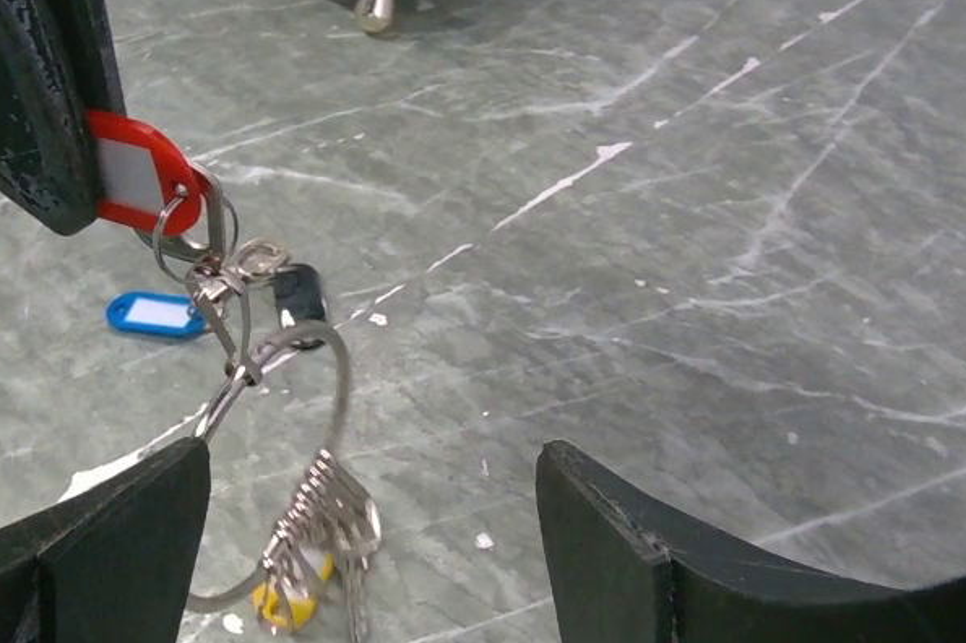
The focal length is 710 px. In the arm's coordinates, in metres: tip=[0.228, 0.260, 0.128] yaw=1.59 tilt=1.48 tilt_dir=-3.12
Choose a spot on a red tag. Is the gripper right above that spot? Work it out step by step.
Red tag: pixel (146, 168)
Where the gripper would land: (403, 618)
Gap right in the image: about -0.034 m
Gap up in the image: about 0.026 m
Image right, in the arm's axes = (cos(yaw), sin(yaw)) = (cos(1.59), sin(1.59)) = (-0.019, 1.000)
Image up, in the arm's axes = (-sin(yaw), cos(yaw)) = (-1.000, -0.019)
Move = gap right * image right + gap up * image up = -0.034 * (-0.019, 1.000) + 0.026 * (-1.000, -0.019) = (-0.025, -0.034) m
New position = tip + move = (0.228, 0.260) + (-0.025, -0.034) = (0.203, 0.226) m
Length of the move = sqrt((-0.025)^2 + (-0.034)^2) = 0.042 m
Lined up (within 0.02 m)? 0.042 >= 0.02, so no
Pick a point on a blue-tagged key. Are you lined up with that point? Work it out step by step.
Blue-tagged key: pixel (142, 314)
Where the gripper would land: (403, 618)
Gap right in the image: about -0.119 m
Gap up in the image: about 0.134 m
Image right, in the arm's axes = (cos(yaw), sin(yaw)) = (cos(1.59), sin(1.59)) = (-0.019, 1.000)
Image up, in the arm's axes = (-sin(yaw), cos(yaw)) = (-1.000, -0.019)
Move = gap right * image right + gap up * image up = -0.119 * (-0.019, 1.000) + 0.134 * (-1.000, -0.019) = (-0.132, -0.122) m
New position = tip + move = (0.228, 0.260) + (-0.132, -0.122) = (0.096, 0.138) m
Length of the move = sqrt((-0.132)^2 + (-0.122)^2) = 0.180 m
Lined up (within 0.02 m)? 0.180 >= 0.02, so no
